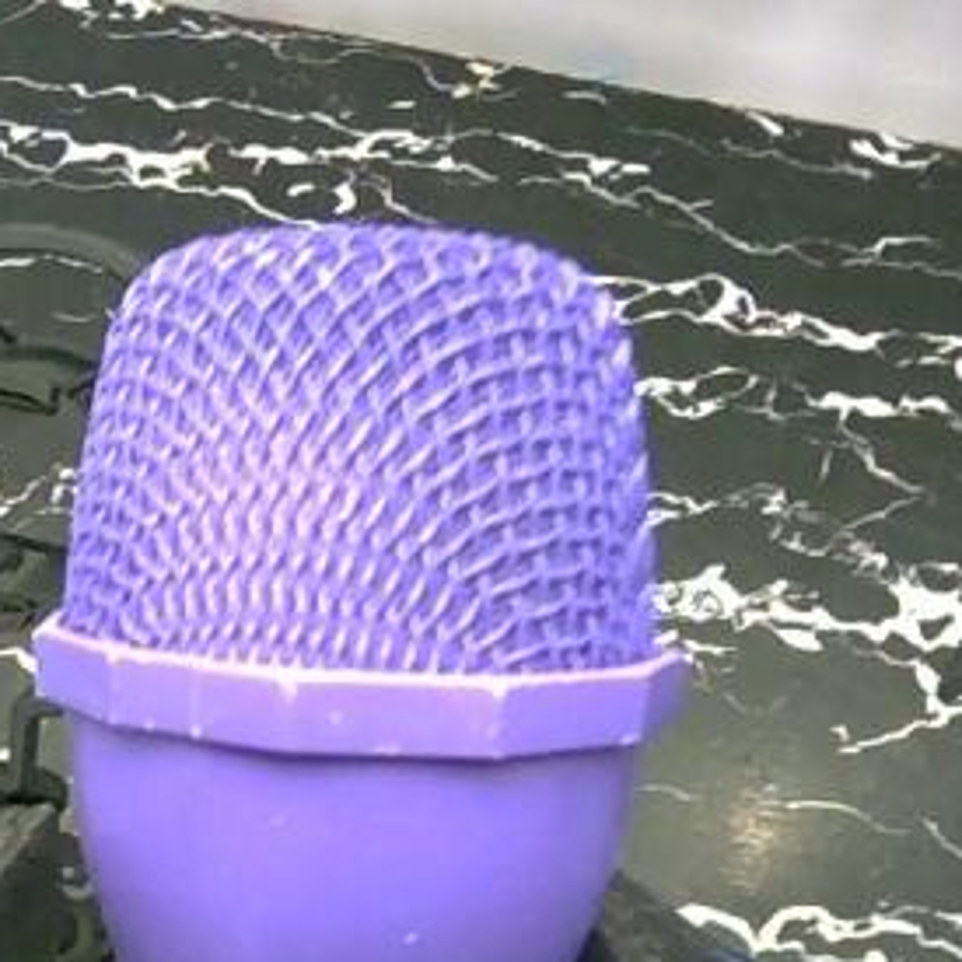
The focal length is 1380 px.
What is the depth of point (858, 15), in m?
0.607
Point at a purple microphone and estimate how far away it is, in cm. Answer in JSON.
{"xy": [362, 676], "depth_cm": 9.5}
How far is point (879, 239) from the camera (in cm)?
61.0
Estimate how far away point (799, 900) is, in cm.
49.8
